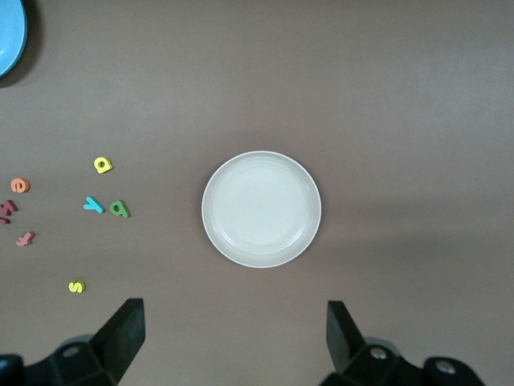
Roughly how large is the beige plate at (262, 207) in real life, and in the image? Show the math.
Physical span ≈ 20.0 cm
Opposite edges: (201, 209), (321, 209)
Span in pixels = 321 − 201 = 120 px
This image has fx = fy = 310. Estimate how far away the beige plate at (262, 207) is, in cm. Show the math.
Depth = focal length × physical span / span in pixels = 310 × 20.0 / 120 = 51.7 cm
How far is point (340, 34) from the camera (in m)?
0.49
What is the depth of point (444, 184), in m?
0.52
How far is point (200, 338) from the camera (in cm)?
58.5
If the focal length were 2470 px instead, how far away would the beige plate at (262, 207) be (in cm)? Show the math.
Depth = focal length × physical span / span in pixels = 2470 × 20.0 / 120 = 411.7 cm
